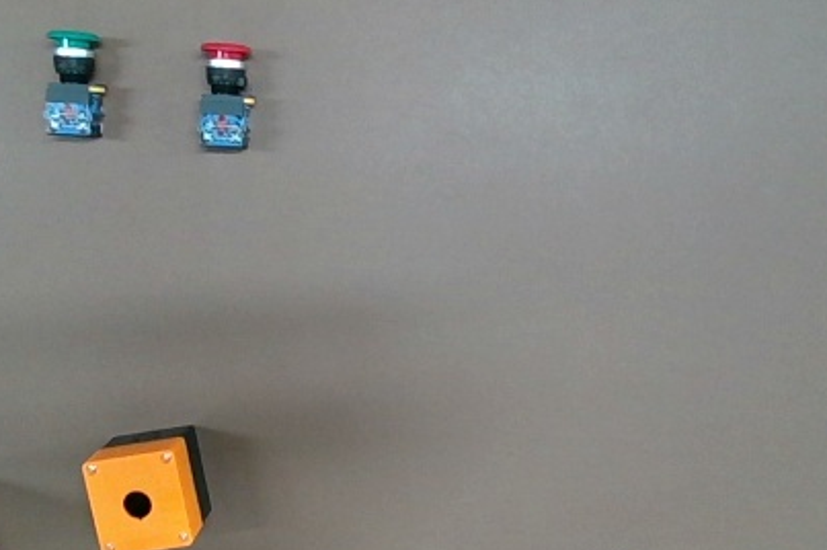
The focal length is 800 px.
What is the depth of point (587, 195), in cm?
63.3
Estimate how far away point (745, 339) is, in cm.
64.7
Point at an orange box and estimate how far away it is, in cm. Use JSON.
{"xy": [144, 481], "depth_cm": 60.4}
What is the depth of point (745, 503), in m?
0.666
